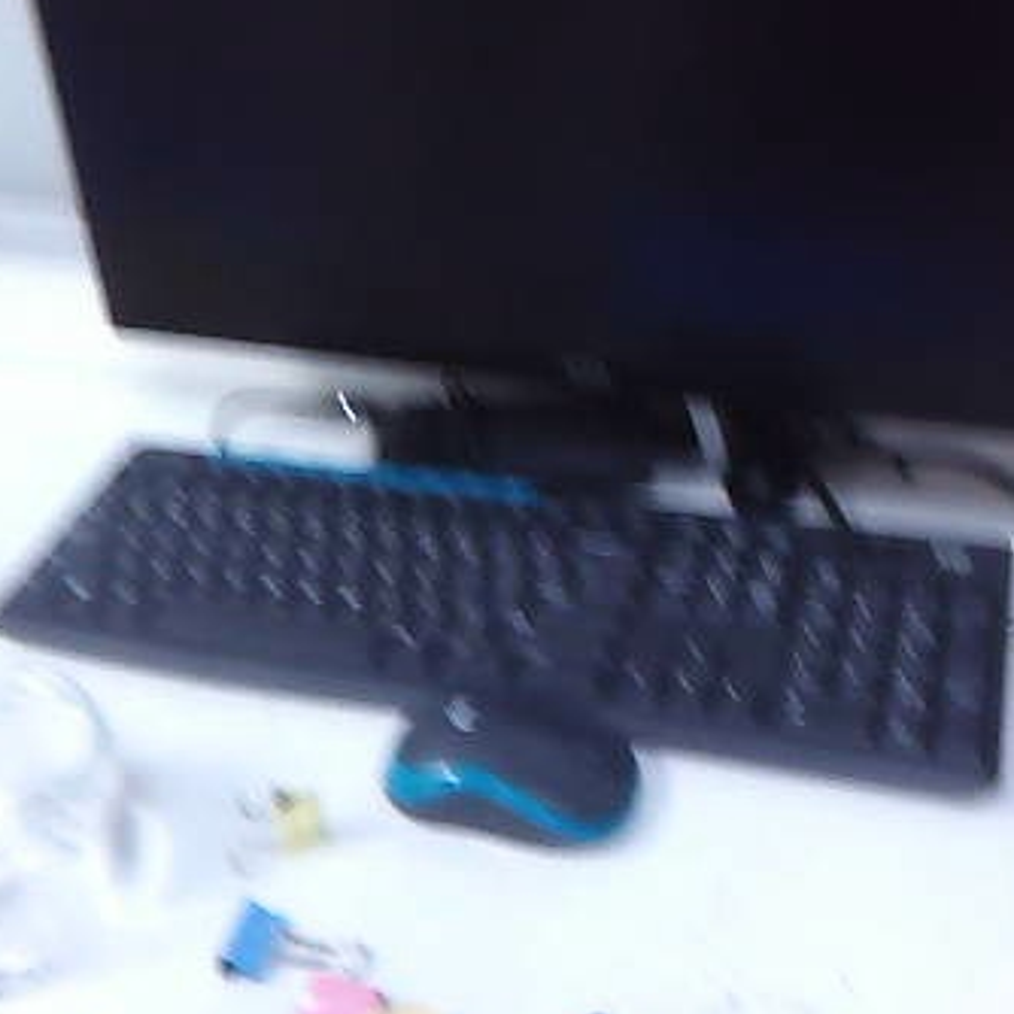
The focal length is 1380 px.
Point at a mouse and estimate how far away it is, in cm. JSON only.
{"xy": [529, 772], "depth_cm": 50.2}
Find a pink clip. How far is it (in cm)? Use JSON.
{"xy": [338, 1006], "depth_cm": 44.9}
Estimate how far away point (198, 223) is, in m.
0.680
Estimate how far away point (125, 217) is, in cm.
69.7
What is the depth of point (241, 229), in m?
0.672
